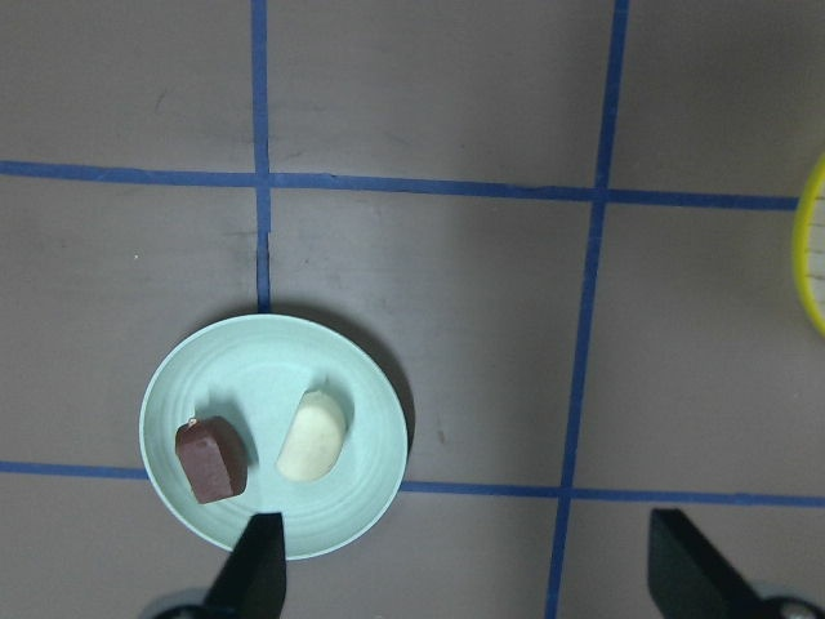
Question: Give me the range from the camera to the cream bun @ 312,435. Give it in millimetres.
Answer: The depth is 424 mm.

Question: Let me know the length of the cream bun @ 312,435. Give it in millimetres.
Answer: About 65 mm, I think.

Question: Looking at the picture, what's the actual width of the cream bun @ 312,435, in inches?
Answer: It's about 1.6 in across.

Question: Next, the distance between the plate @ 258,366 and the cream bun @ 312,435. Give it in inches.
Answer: Best guess: 2.8 in.

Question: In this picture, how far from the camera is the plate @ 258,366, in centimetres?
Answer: 45.2 cm.

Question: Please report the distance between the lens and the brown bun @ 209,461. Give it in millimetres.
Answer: It's roughly 425 mm from the lens.

